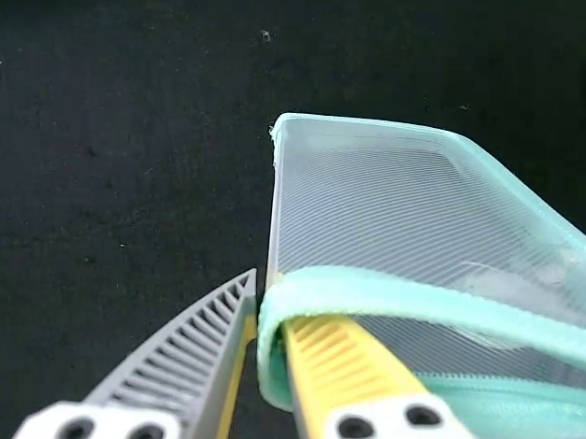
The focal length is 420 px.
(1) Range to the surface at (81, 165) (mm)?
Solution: 289 mm
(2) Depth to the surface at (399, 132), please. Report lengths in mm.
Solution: 267 mm
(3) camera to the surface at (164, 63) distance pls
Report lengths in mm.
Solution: 290 mm
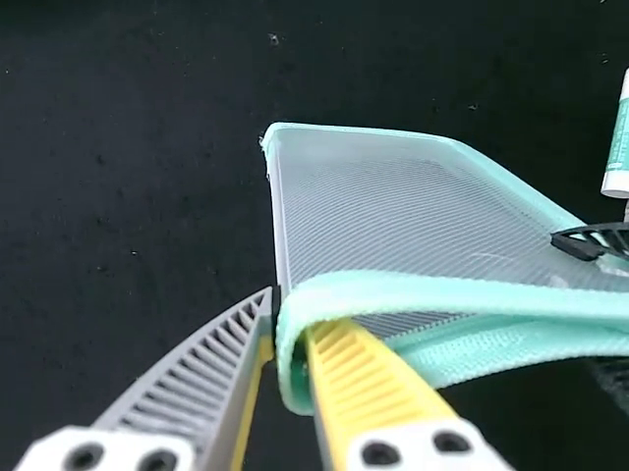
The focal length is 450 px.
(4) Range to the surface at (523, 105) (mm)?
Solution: 299 mm
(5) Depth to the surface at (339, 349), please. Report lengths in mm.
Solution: 102 mm
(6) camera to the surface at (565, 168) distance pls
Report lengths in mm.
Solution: 294 mm
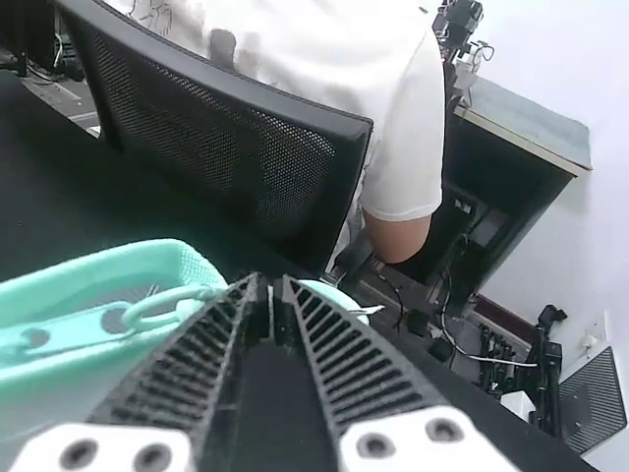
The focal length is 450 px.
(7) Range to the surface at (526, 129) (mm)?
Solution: 1349 mm
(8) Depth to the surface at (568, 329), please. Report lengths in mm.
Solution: 1519 mm
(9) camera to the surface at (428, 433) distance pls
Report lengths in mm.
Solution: 78 mm
